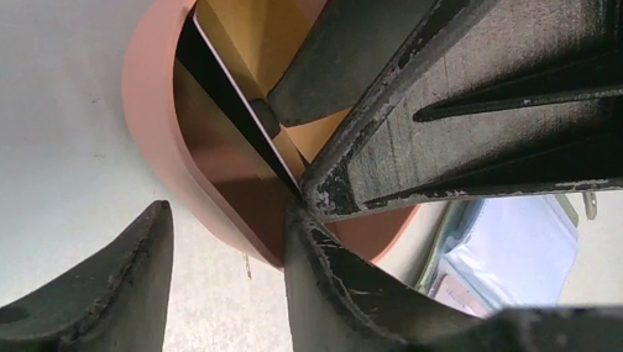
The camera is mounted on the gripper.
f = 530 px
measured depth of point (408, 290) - 0.09 m
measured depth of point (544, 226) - 0.30 m
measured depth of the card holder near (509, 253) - 0.28 m
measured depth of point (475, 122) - 0.13 m
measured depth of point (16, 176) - 0.14 m
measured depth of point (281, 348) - 0.21 m
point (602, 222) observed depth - 0.36 m
